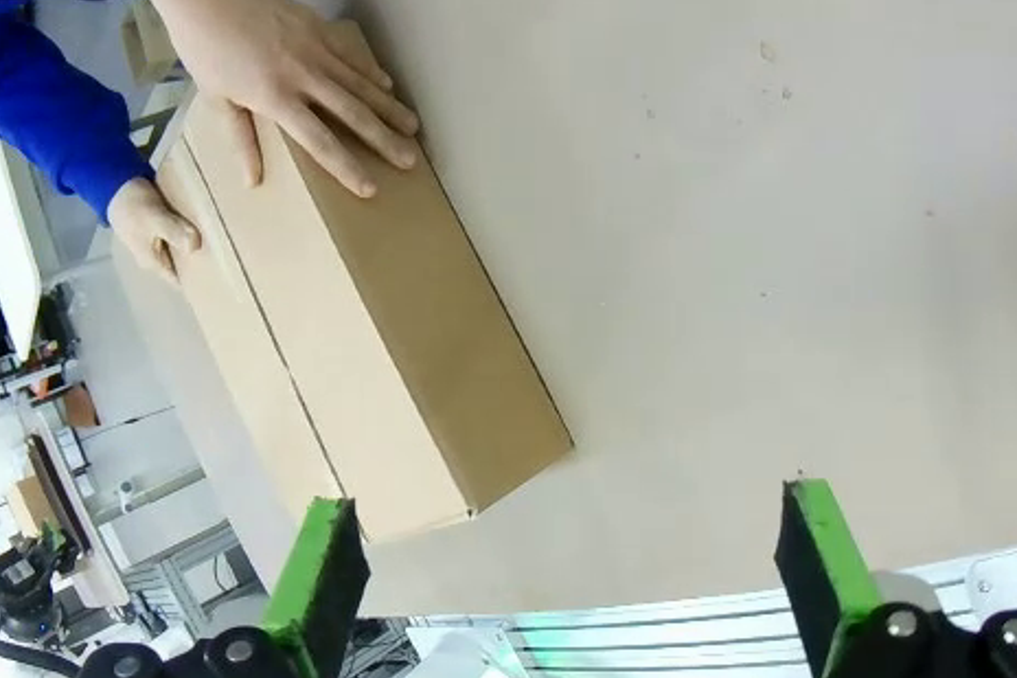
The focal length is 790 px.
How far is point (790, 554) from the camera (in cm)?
12.8
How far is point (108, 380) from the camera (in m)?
3.96
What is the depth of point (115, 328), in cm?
362.5
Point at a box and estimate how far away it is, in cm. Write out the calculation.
Location: (386, 387)
Edge pixels: (261, 149), (453, 521)
Size in the image = sqrt((453 - 261)**2 + (521 - 149)**2) = 419 px
Actual size ~ 27.2 cm
Distance from the camera = focal length * actual size / size in the image = 790 * 27.2 / 419 = 51.3 cm
